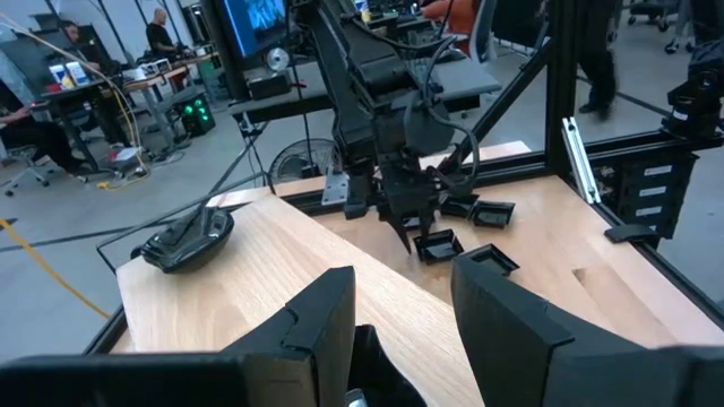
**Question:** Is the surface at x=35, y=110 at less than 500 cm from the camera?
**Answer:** yes

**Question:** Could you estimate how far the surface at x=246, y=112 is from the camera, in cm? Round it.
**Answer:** It's roughly 107 cm from the lens.

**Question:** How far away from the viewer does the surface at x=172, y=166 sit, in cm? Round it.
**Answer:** It's roughly 373 cm from the lens.

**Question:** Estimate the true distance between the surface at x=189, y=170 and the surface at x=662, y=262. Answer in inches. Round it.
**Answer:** Roughly 149 in in a straight line.

